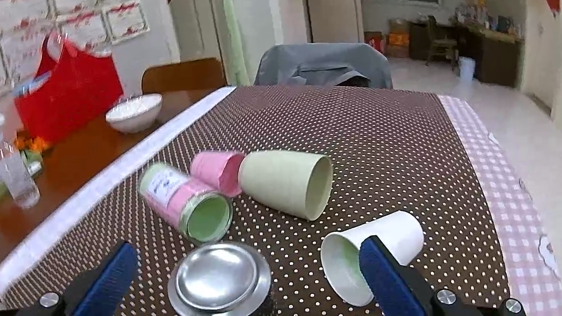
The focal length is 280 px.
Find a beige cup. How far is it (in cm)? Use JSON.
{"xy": [290, 181], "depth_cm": 30.6}
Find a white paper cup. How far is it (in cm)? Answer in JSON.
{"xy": [399, 232], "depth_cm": 22.0}
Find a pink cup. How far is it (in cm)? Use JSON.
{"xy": [214, 167], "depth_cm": 38.1}
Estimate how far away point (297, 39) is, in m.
2.827
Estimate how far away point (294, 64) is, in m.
0.993
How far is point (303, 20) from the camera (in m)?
3.119
